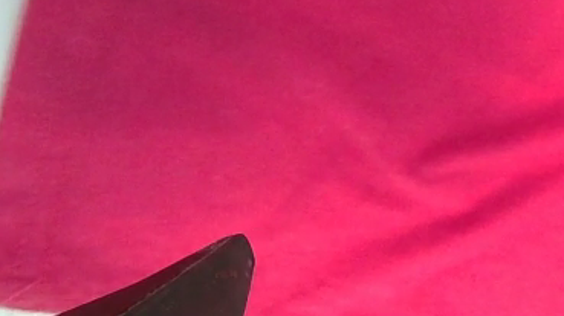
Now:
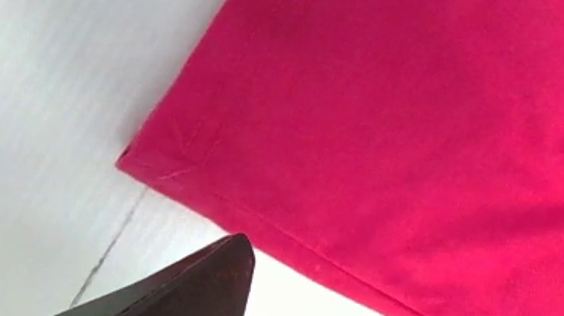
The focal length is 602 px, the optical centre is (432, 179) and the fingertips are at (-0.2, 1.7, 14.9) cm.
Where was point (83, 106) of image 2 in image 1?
out of view
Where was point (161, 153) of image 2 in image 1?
out of view
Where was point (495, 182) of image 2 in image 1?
[362, 214]
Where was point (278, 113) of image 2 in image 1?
[103, 209]
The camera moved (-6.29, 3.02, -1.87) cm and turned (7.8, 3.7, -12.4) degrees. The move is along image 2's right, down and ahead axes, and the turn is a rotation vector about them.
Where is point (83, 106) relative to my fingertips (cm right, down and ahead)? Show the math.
Same point in image 1: out of view, so can't triangulate
Depth ≈ 17.9 cm
Right of the camera = (x − centre x) × depth / focal length = (83 − 432) × 17.9 / 602 = -10.4 cm
Down from the camera = (y − centre y) × depth / focal length = (106 − 179) × 17.9 / 602 = -2.2 cm
From the fingertips = (right, down, depth) − fingertips = (-10.4, -2.2, 17.9) − (-0.2, 1.7, 14.9) = (-10.2, -3.9, 3.0) cm
Between the fingers? no
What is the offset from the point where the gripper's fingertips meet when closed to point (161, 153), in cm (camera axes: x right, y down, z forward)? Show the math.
Same point in image 1: out of view, so can't triangulate
Depth ≈ 18.6 cm
Right of the camera = (x − centre x) × depth / focal length = (161 − 432) × 18.6 / 602 = -8.4 cm
Down from the camera = (y − centre y) × depth / focal length = (153 − 179) × 18.6 / 602 = -0.8 cm
From the fingertips = (right, down, depth) − fingertips = (-8.4, -0.8, 18.6) − (-0.2, 1.7, 14.9) = (-8.2, -2.5, 3.7) cm
Between the fingers? no
